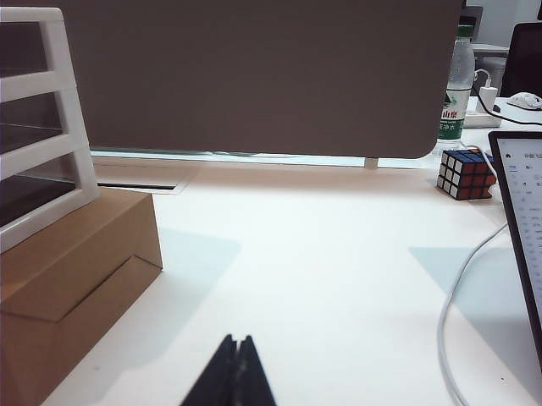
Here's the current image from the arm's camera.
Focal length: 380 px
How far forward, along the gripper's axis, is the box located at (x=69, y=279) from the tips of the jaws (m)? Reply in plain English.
Approximately 0.144 metres.

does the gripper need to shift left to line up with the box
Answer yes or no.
Yes

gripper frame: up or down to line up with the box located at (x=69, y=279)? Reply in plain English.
Go down.

